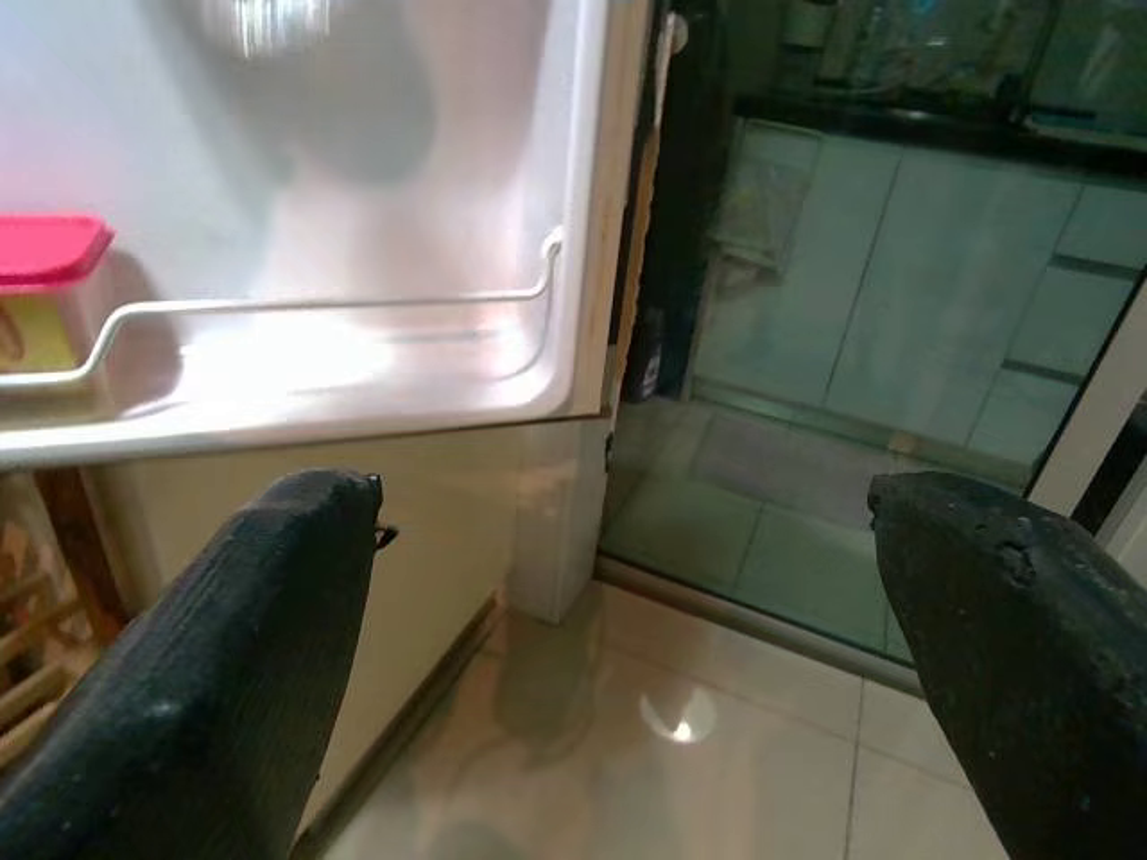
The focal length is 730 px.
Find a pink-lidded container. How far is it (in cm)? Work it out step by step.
Position in the image: (45, 280)
Edges: (56, 215), (56, 369)
Size in pixels = 369 − 215 = 154 px
Real size ≈ 6.1 cm
Depth = focal length × real size ÷ size in pixels = 730 × 6.1 ÷ 154 = 28.9 cm
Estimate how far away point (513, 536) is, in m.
1.02
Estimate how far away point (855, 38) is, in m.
0.84
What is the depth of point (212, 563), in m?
0.07
